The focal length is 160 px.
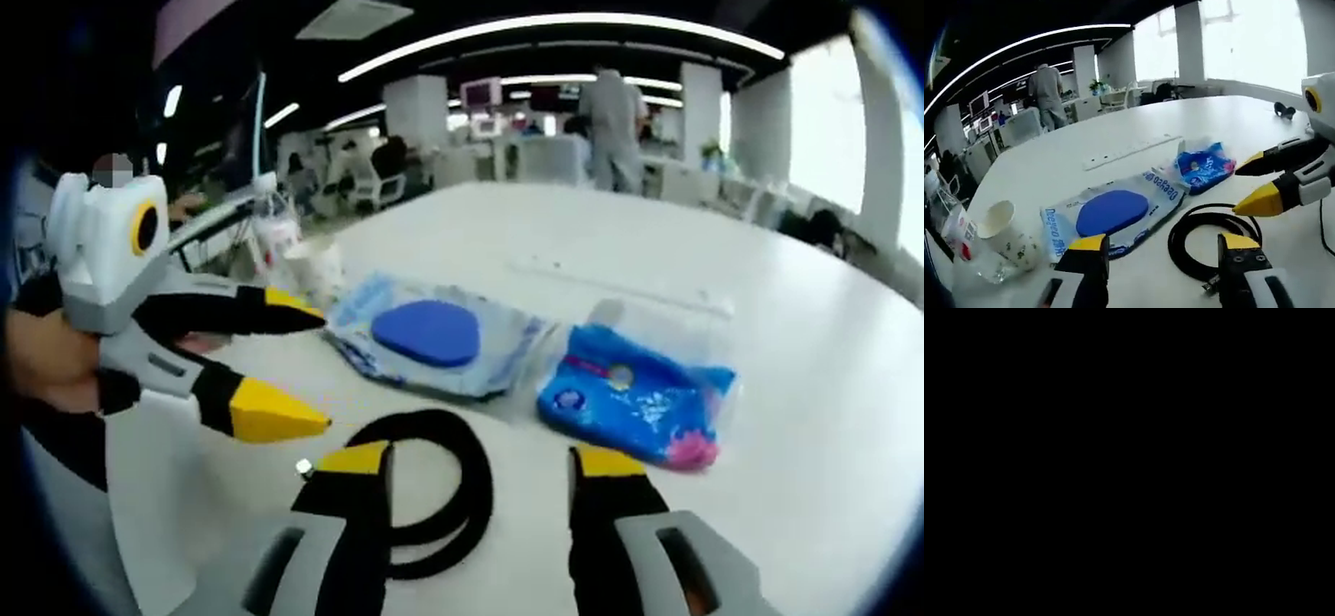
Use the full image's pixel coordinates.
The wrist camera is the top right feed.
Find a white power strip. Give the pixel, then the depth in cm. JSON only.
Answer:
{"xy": [1131, 149], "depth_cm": 43.7}

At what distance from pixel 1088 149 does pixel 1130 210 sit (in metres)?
0.31

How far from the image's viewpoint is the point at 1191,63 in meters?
2.52

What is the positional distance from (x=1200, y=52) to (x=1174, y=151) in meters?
2.79

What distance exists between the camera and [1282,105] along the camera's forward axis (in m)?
0.62

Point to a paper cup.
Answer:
[1008, 232]

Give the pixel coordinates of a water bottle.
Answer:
(957, 237)

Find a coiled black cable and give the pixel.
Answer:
(1210,236)

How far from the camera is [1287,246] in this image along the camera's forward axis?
104 millimetres

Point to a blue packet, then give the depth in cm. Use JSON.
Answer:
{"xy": [1203, 166], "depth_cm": 28.1}

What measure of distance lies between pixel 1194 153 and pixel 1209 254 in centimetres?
18.9

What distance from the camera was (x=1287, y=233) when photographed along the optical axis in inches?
4.71

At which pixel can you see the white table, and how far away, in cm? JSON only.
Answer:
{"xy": [1127, 126], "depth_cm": 64.6}

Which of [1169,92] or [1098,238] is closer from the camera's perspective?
[1098,238]

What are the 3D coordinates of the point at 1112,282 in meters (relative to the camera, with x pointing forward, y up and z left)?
(0.134, -0.137, 0.025)

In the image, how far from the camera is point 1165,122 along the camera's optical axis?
62.5 cm

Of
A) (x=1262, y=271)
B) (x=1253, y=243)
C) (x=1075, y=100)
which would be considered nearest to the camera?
(x=1262, y=271)

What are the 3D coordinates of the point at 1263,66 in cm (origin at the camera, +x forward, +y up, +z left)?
(141.1, 129.2, -172.8)

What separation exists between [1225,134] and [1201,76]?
8.435 ft

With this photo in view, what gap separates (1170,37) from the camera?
106.51 inches

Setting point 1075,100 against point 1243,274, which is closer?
point 1243,274

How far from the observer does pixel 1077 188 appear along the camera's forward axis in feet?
1.01

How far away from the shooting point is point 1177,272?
13.3cm
